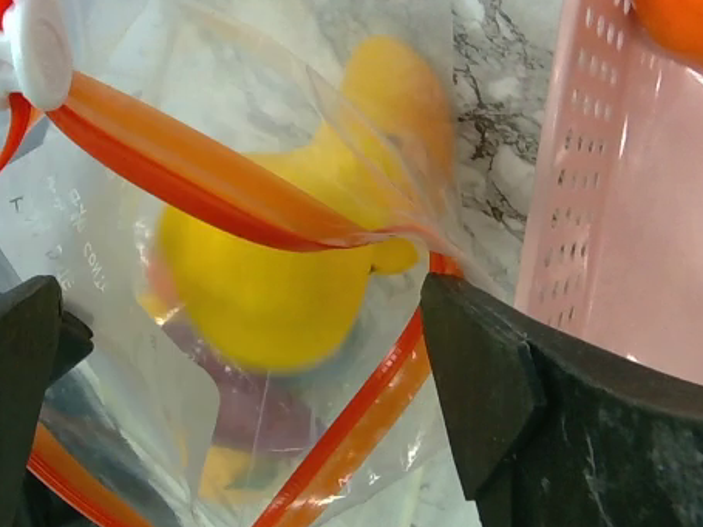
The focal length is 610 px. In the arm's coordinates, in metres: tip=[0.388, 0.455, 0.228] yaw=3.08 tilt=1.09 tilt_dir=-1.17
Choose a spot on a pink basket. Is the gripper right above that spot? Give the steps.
Pink basket: pixel (641, 249)
Where the gripper would land: (510, 254)
Offset right in the picture ≈ 0.058 m
Offset up in the picture ≈ 0.003 m
Picture right, in the arm's axes = (cos(yaw), sin(yaw)) = (cos(3.08), sin(3.08)) = (-0.998, 0.062)
Picture up, in the arm's axes = (-sin(yaw), cos(yaw)) = (-0.062, -0.998)
Move = offset right × picture right + offset up × picture up = 0.058 × (-0.998, 0.062) + 0.003 × (-0.062, -0.998) = (-0.058, 0.001) m
Goal = tip + move = (0.388, 0.455) + (-0.058, 0.001) = (0.330, 0.456) m
Distance to move = √((-0.058)² + 0.001²) = 0.058 m
Lined up (within 0.02 m)? 0.058 ≥ 0.02, so no
